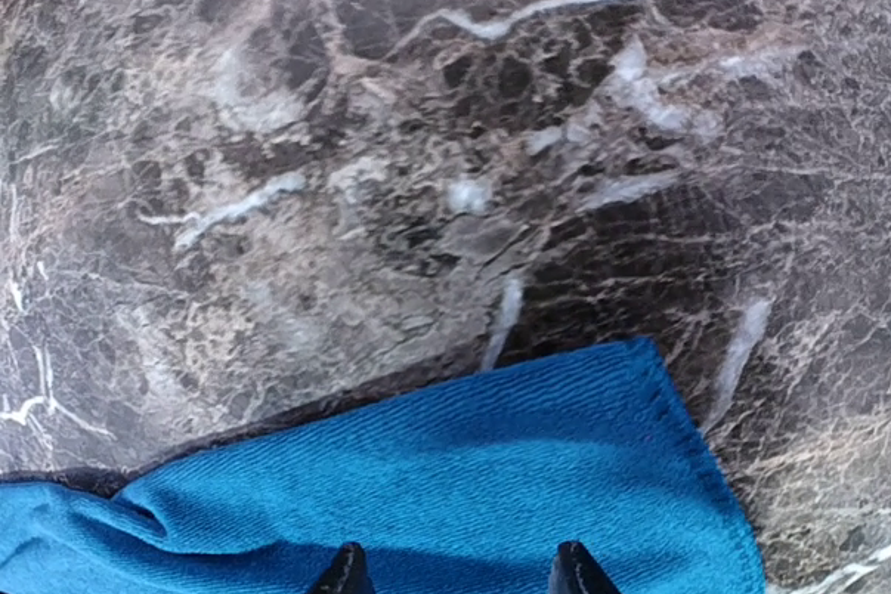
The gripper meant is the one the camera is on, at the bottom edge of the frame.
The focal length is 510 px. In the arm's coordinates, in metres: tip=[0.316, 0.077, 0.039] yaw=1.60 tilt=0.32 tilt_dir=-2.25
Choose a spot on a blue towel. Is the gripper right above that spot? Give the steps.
Blue towel: pixel (461, 479)
Where the gripper would land: (484, 504)
Gap right in the image: about -0.006 m
Gap up in the image: about 0.006 m
Image right, in the arm's axes = (cos(yaw), sin(yaw)) = (cos(1.60), sin(1.60)) = (-0.029, 1.000)
Image up, in the arm's axes = (-sin(yaw), cos(yaw)) = (-1.000, -0.029)
Move = gap right * image right + gap up * image up = -0.006 * (-0.029, 1.000) + 0.006 * (-1.000, -0.029) = (-0.006, -0.006) m
New position = tip + move = (0.316, 0.077) + (-0.006, -0.006) = (0.310, 0.071) m
Length of the move = sqrt((-0.006)^2 + (-0.006)^2) = 0.008 m
Lined up (within 0.02 m)? 0.008 < 0.02, so yes
